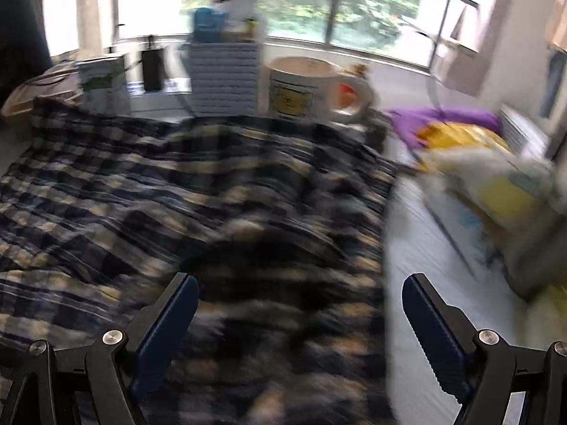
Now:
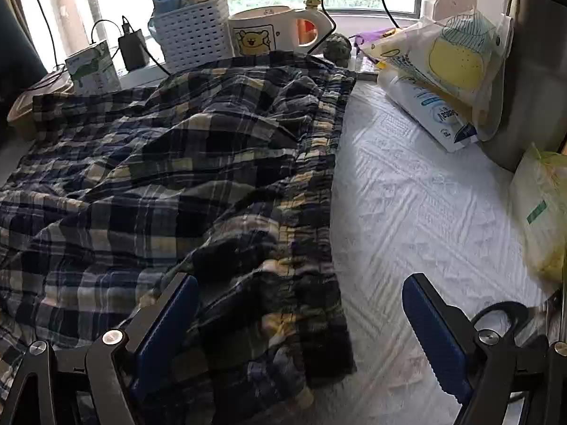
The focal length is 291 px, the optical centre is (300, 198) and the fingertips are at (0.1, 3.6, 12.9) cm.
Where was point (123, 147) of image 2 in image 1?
[134, 206]
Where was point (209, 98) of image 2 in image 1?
[243, 171]
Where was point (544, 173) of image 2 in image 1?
[558, 320]
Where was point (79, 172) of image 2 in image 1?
[79, 220]
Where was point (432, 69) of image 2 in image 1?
[483, 197]
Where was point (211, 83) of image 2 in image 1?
[245, 149]
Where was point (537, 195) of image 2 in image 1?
[546, 335]
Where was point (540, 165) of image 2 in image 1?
[556, 310]
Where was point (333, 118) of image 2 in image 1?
[377, 231]
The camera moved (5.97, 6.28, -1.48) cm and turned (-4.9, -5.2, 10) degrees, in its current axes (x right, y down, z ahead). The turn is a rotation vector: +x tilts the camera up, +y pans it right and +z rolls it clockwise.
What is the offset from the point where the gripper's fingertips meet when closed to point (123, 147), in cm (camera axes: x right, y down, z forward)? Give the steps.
Same point in image 1: (134, 206)
Lens distortion: too large to triangulate
Depth ≈ 25.4 cm
Right of the camera ≈ -18.1 cm
Down from the camera ≈ -5.2 cm
From the fingertips = (right, down, depth) - fingertips = (-18.1, -5.2, 25.4) - (0.1, 3.6, 12.9) = (-18.2, -8.8, 12.5) cm
Is that point where the fingertips would close? no
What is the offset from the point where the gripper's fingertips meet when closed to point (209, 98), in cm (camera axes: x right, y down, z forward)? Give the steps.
Same point in image 1: (243, 171)
Lens distortion: too large to triangulate
Depth ≈ 27.3 cm
Right of the camera ≈ -9.3 cm
Down from the camera ≈ -10.1 cm
From the fingertips = (right, down, depth) - fingertips = (-9.3, -10.1, 27.3) - (0.1, 3.6, 12.9) = (-9.4, -13.7, 14.4) cm
Is that point where the fingertips would close? no
